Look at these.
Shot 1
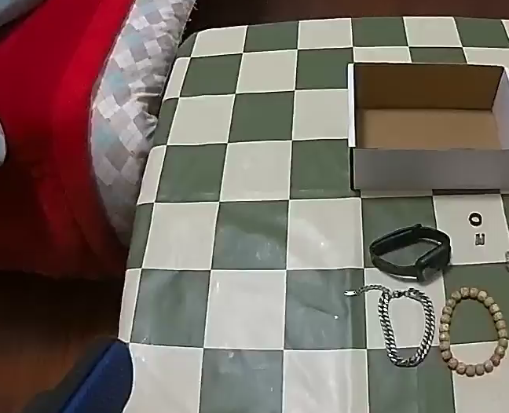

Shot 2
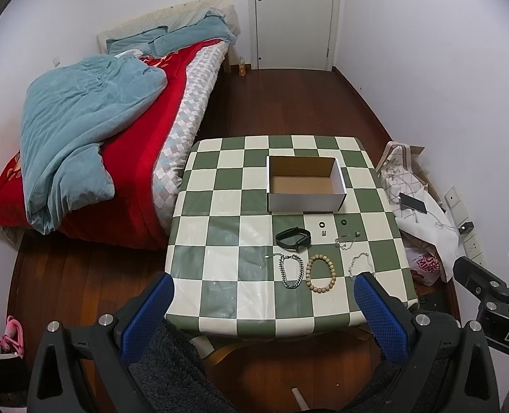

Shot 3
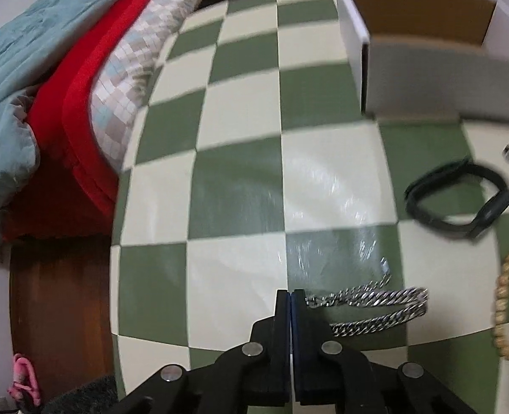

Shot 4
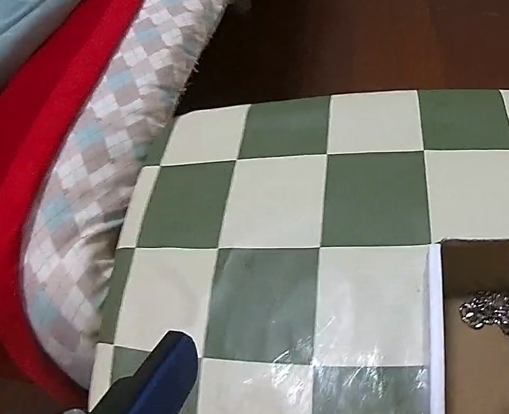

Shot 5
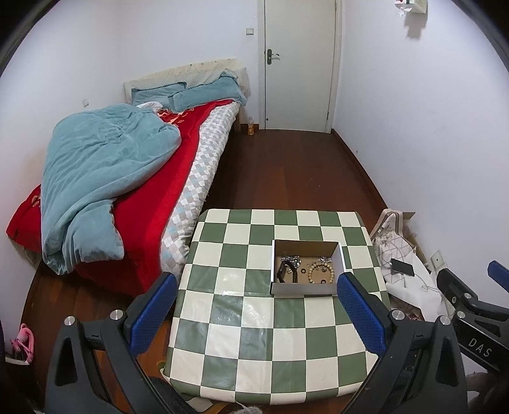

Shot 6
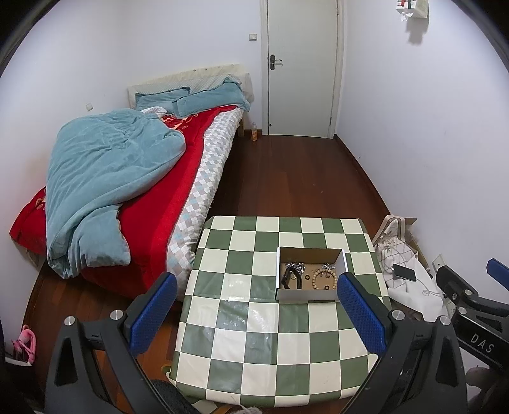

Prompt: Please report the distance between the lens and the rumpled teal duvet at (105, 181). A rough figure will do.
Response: 22 inches

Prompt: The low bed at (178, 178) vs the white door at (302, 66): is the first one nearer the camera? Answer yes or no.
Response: yes

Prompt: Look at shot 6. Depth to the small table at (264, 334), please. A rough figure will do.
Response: 15 inches

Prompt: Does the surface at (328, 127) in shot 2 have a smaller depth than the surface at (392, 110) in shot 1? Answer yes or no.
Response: no

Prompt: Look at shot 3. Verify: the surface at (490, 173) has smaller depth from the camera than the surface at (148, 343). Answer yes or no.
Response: yes

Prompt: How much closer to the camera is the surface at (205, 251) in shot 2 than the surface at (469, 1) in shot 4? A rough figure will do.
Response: 22 inches

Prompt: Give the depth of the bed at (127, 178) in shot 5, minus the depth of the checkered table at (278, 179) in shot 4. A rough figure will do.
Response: 12 inches

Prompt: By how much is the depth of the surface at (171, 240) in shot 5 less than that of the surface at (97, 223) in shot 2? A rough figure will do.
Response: 4 inches

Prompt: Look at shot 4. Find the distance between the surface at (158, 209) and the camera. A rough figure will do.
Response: 13 inches

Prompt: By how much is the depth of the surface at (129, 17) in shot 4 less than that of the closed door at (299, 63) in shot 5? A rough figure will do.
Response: 45 inches

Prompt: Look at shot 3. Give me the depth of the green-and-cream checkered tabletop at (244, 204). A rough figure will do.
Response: 7 inches

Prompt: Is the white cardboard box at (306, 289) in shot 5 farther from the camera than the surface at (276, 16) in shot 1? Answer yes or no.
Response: no

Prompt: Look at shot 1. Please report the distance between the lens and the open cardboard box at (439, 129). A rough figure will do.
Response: 20 inches

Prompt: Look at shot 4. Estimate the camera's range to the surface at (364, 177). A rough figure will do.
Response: 11 inches

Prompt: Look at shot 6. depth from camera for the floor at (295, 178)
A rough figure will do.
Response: 63 inches

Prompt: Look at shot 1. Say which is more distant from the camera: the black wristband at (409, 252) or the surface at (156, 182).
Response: the surface at (156, 182)

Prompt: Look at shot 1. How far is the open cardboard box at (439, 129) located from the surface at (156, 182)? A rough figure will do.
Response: 13 inches

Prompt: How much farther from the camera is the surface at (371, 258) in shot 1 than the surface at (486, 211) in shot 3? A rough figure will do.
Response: 13 inches

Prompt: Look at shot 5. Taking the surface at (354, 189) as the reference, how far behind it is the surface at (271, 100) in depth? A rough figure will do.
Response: 22 inches

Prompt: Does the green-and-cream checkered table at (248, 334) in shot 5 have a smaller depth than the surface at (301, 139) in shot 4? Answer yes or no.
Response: no

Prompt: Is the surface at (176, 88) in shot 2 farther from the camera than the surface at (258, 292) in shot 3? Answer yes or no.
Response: yes

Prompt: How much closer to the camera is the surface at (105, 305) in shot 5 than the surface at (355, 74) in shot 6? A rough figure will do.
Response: 25 inches

